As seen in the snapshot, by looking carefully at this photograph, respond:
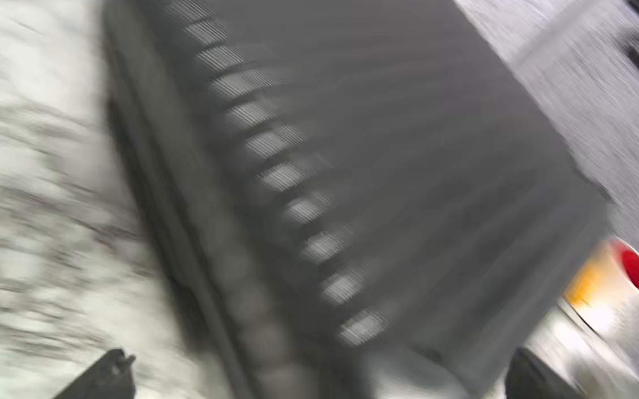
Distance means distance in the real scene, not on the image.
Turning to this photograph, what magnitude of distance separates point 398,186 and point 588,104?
703 millimetres

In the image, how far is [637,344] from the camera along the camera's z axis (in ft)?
2.22

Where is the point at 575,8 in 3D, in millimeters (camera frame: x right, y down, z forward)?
(486, -342, 697)

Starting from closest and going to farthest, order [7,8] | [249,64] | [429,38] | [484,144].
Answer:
[249,64], [484,144], [429,38], [7,8]

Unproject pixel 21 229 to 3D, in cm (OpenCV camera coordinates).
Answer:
(-24.2, 2.2, 30.6)

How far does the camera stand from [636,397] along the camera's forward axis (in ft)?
2.01

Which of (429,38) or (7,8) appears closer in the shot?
(429,38)

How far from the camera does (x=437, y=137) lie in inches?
8.21

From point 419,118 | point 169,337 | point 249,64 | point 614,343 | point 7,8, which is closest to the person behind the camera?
point 249,64

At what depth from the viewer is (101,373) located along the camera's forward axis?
87 millimetres

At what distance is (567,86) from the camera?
715 millimetres

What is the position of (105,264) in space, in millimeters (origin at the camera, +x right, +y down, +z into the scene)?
(-183, 50, 327)

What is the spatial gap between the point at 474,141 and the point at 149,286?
0.935 feet

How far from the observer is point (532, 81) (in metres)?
0.77

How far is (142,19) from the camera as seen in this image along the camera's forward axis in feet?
0.61

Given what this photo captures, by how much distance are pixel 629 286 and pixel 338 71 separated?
0.59m

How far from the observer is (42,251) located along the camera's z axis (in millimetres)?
308

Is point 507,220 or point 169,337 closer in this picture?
point 507,220

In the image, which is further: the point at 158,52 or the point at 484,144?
the point at 484,144

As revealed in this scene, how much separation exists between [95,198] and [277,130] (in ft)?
0.85

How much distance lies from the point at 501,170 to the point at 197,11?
0.616ft

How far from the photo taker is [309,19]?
20.7cm

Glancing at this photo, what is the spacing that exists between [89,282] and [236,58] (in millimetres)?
242
